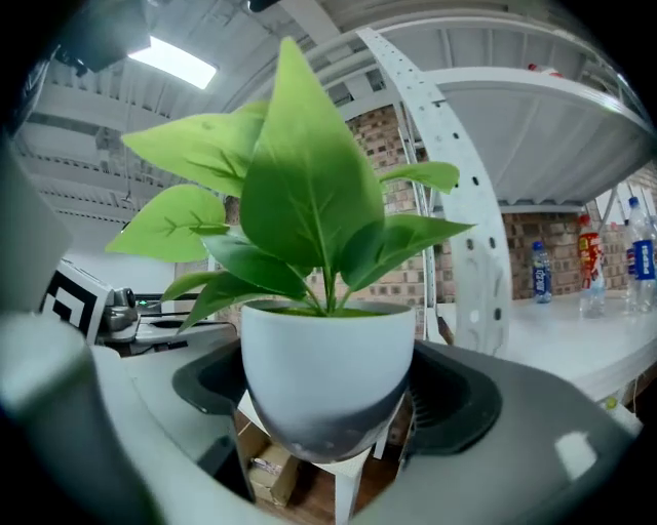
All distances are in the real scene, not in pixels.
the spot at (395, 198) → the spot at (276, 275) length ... 837mm
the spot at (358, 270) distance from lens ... 76mm
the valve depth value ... not in this picture
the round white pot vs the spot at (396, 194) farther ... the spot at (396, 194)
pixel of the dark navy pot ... no dark navy pot in view
